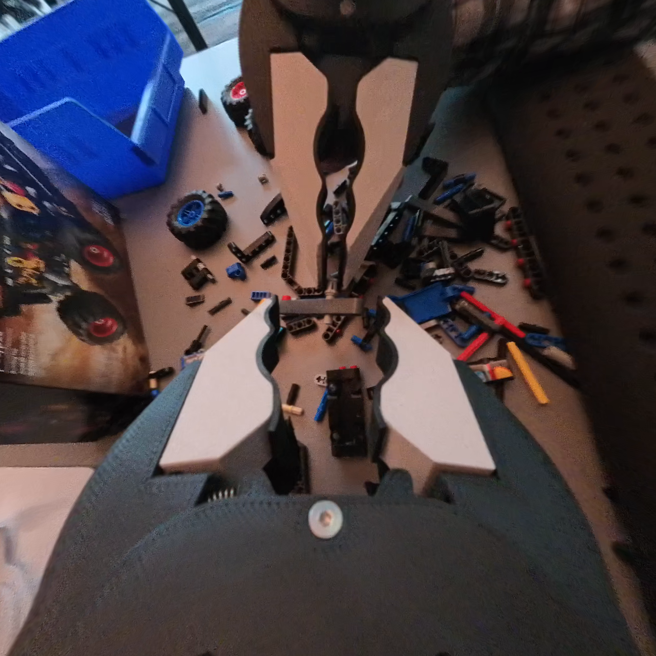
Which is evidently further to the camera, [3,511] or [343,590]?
[3,511]

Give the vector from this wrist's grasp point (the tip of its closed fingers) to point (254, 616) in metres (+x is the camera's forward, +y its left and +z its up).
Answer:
(-0.113, 0.011, -0.056)

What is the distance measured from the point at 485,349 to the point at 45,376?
0.282m

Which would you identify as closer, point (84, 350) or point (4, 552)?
point (84, 350)

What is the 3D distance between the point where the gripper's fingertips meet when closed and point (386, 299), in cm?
3.7

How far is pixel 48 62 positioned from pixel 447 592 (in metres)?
0.649

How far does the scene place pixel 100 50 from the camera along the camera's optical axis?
1.183 feet

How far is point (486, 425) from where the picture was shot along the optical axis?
7.0 cm

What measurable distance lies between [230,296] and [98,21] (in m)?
0.402

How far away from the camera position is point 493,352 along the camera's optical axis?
0.599 feet

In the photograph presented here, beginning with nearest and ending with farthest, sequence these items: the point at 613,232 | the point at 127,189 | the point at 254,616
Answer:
the point at 254,616 → the point at 613,232 → the point at 127,189

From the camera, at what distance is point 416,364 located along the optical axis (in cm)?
9.0

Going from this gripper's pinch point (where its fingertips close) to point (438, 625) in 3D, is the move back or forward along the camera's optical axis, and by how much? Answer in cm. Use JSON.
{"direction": "back", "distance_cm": 11.3}

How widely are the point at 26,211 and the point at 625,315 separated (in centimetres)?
41.6

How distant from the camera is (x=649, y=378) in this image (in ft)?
0.453

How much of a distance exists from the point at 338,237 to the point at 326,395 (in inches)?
5.25

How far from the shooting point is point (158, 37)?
35.1 cm

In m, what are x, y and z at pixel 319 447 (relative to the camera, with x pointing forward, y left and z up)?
(0.193, 0.006, -0.083)

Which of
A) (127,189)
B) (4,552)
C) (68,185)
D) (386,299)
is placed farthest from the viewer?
(127,189)

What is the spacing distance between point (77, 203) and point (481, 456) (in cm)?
39.4

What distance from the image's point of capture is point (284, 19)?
0.385ft

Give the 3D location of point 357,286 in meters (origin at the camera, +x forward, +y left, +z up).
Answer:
(0.216, -0.023, 0.032)

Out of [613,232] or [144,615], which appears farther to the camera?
[613,232]

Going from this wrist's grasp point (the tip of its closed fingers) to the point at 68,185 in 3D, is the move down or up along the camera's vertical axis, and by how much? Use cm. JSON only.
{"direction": "up", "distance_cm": 13.0}

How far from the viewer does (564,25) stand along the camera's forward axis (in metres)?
0.182

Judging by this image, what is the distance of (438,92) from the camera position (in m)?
0.121

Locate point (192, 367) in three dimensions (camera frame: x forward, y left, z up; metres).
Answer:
(0.089, 0.044, -0.013)
